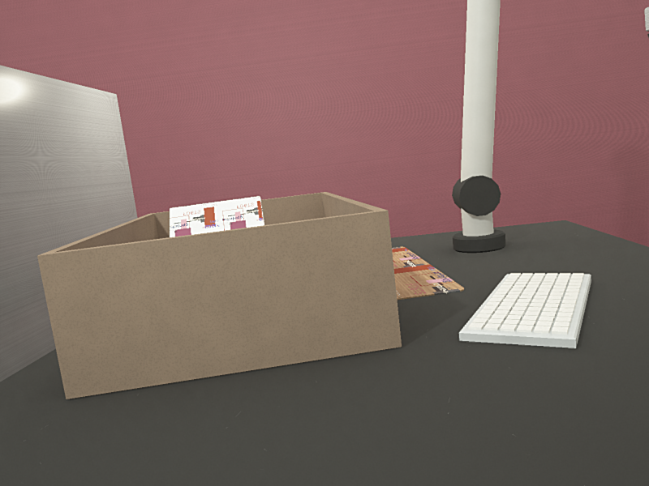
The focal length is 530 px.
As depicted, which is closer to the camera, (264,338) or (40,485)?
(40,485)

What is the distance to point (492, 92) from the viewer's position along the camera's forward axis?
3.775 ft

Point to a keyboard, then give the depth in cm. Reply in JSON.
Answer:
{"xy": [531, 311], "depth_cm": 68.1}

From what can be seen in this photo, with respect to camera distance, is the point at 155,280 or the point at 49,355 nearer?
the point at 155,280

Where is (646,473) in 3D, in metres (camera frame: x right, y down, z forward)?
(0.222, 0.159, 0.362)

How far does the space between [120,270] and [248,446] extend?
0.854ft

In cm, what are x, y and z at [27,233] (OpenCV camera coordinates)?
(-62.7, -2.0, 111.1)

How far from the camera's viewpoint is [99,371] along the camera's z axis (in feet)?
2.003

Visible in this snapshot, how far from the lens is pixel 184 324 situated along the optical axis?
0.615 metres

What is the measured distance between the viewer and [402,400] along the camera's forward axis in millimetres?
513

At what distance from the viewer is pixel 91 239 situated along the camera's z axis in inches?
28.73

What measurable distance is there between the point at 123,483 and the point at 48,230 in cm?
91.3

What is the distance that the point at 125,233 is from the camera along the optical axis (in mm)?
907

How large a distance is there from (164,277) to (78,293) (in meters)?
0.097

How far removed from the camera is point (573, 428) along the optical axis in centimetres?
42.9

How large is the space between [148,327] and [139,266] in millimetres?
72

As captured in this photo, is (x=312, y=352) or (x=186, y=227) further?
(x=186, y=227)

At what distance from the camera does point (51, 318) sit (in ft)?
1.956
